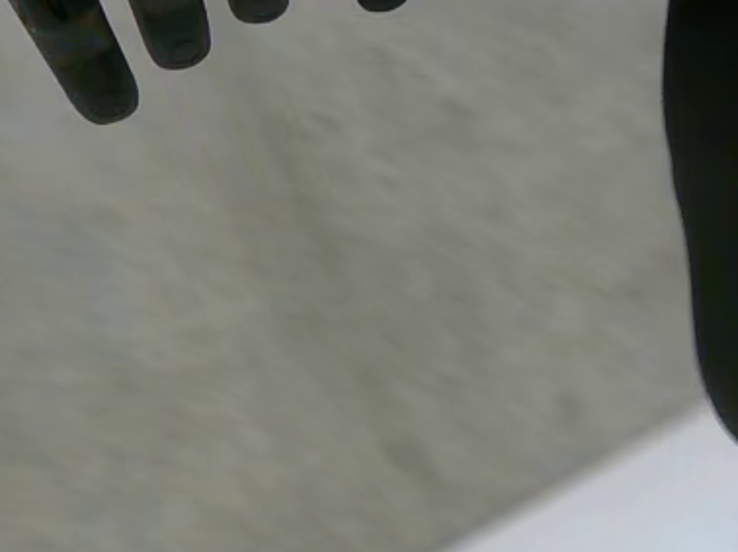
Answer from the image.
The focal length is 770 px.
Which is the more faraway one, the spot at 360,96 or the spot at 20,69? The spot at 360,96 is further.
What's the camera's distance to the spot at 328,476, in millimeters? Its depth is about 704 millimeters.
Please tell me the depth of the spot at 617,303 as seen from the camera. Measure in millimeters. Its depth is about 823 millimeters.
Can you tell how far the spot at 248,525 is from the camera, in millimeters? It's roughly 677 millimeters from the lens.
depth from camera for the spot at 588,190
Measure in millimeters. Maybe 818 millimeters.
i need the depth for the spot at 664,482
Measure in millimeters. Looks like 650 millimeters.
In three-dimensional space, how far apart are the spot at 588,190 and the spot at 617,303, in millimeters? 127 millimeters or so.
